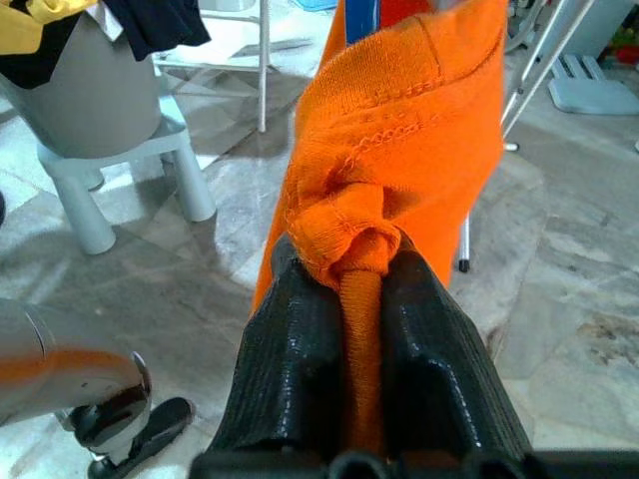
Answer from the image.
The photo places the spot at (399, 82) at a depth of 2.9 inches.
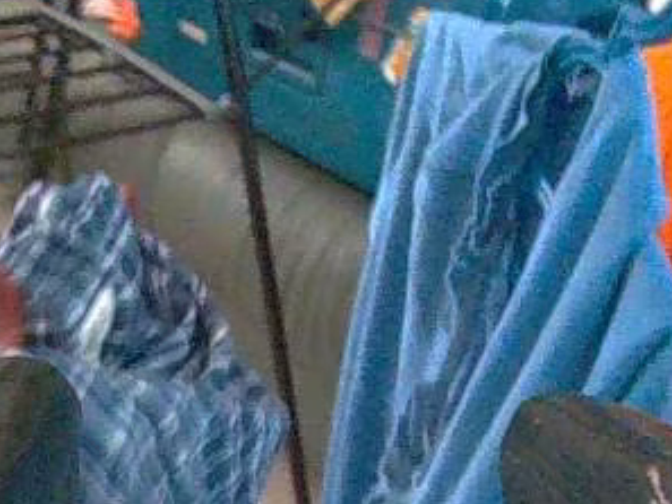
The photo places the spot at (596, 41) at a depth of 11.7 inches.
